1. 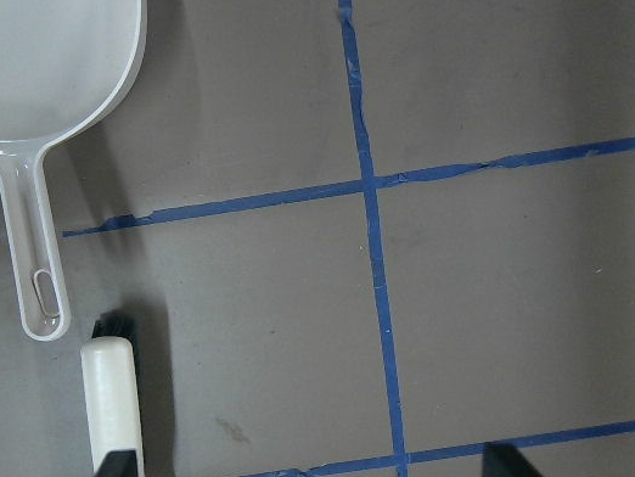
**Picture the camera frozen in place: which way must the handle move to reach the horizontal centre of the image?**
right

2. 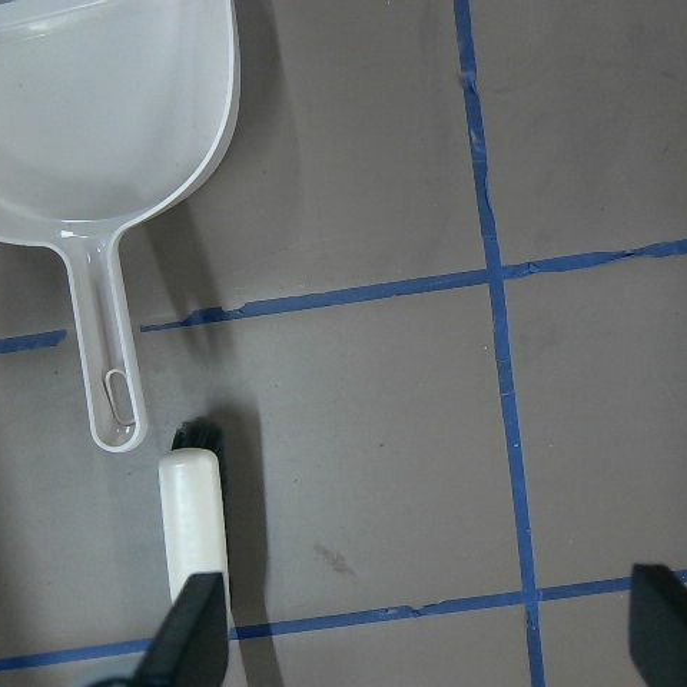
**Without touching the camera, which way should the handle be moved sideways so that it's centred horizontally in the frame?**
right

